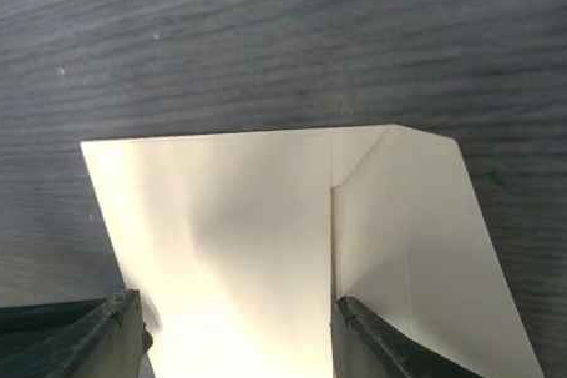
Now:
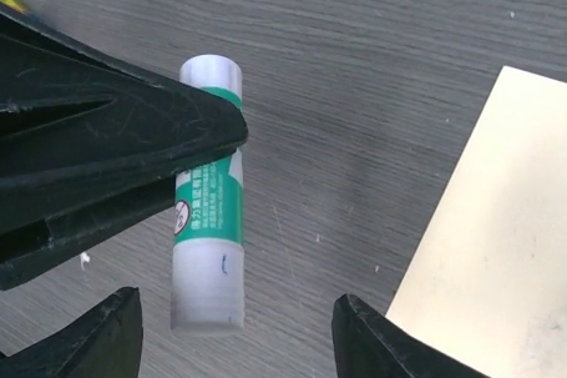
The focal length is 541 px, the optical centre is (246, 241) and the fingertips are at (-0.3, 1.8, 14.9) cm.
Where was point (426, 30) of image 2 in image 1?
[17, 120]
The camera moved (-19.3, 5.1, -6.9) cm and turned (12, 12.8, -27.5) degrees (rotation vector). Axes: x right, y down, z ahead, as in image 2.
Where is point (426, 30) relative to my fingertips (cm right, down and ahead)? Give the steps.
In image 1: (17, 120)
Lens distortion: small
Without the rotation = (17, 120) rotated by (-12, -12.8, 27.5) degrees = (-58, 98)
Parallax in x = -58 - 426 = -484 px
Pixels from centre = -58 - 246 = -304 px
Depth = (focal length * move right - pixels from centre * move ahead) / parallax = (541 * (-19.3) - (-304) * (-6.9)) / (-484) = (-10441.3 - 2097.6) / (-484) = -12538.9 / (-484) = 25.9 cm
Right of the camera = (x - centre x) * depth / focal length = (426 - 246) * 25.9 / 541 = 8.6 cm
Down from the camera = (y - centre y) * depth / focal length = (30 - 241) * 25.9 / 541 = -10.1 cm
Offset = (right, down, depth) - fingertips = (8.6, -10.1, 25.9) - (-0.3, 1.8, 14.9) = (8.9, -11.9, 11.0) cm
Would the fingertips close on that exact spot? no
